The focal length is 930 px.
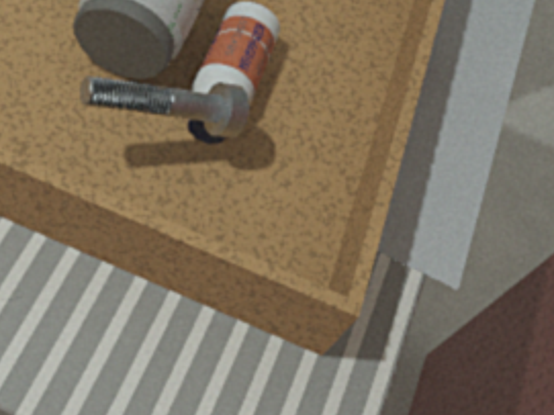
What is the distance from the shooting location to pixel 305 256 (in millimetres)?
684

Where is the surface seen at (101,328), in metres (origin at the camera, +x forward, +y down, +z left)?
(0.621, 0.079, 0.117)

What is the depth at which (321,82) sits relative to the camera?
2.498 feet

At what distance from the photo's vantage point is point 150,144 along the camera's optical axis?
27.19 inches

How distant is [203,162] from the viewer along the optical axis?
2.284 feet

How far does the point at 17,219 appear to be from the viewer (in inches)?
24.80

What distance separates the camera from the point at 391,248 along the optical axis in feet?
2.333

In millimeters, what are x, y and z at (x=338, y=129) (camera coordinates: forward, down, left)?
(744, -62, -48)

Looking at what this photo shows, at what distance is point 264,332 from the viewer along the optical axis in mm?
653

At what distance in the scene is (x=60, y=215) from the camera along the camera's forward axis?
0.605 meters

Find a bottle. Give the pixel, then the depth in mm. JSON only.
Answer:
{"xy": [236, 56], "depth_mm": 692}
